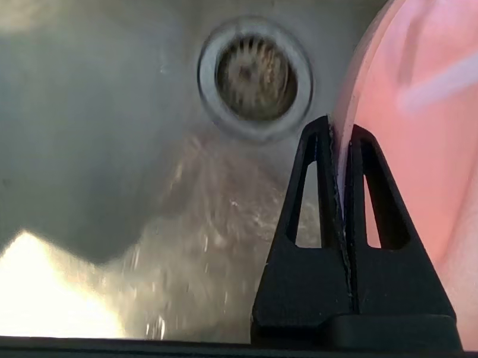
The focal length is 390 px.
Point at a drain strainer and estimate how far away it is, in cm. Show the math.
Pixel: (255, 75)
Edge pixels: (226, 24), (281, 134)
Span in the image = sqrt((281 - 226)^2 + (134 - 24)^2) = 123 px
True span: about 11.6 cm
Depth = focal length * true span / span in the image = 390 * 11.6 / 123 = 36.8 cm
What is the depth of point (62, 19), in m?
0.302
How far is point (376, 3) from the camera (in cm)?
42.0
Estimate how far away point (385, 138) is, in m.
0.167
